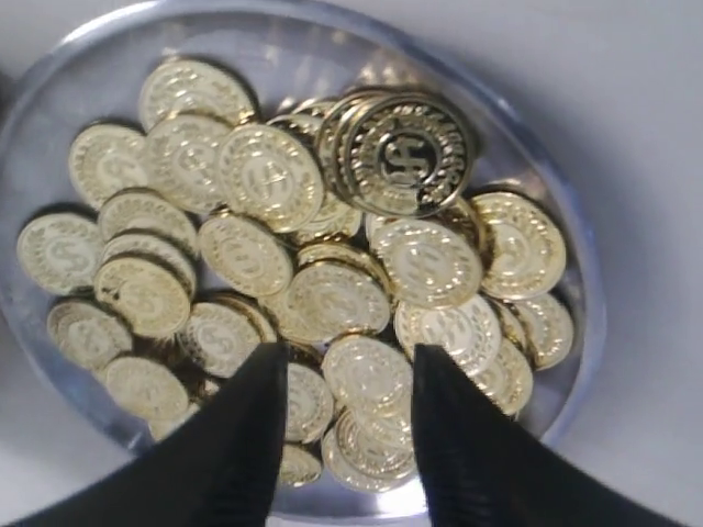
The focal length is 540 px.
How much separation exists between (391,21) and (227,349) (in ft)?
0.41

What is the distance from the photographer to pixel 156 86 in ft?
0.49

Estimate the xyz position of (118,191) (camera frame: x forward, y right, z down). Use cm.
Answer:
(17.3, -7.4, -1.5)

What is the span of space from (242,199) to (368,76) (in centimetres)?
5.3

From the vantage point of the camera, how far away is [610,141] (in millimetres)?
140

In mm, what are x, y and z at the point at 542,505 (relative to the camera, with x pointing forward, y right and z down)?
(62, 22, 30)

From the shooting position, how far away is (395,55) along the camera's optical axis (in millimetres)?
126

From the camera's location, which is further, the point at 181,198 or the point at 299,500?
the point at 299,500

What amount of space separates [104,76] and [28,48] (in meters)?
0.03

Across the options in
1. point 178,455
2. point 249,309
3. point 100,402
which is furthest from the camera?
point 100,402

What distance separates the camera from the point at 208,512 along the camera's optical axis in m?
0.07

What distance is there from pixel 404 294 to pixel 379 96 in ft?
0.20

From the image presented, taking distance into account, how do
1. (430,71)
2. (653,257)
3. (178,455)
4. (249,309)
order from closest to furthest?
(178,455) < (430,71) < (653,257) < (249,309)

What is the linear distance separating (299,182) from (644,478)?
0.544 ft

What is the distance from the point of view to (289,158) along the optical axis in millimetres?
149

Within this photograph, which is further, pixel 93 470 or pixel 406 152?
pixel 93 470

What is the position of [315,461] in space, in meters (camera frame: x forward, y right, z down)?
(0.213, -0.013, 0.087)

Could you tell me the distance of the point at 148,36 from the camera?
5.51 inches

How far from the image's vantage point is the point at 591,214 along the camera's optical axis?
151 millimetres

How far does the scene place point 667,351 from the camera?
169 millimetres

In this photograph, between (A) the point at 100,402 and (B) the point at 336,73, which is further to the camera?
(A) the point at 100,402

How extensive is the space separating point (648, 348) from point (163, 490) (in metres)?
0.16

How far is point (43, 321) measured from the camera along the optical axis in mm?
202
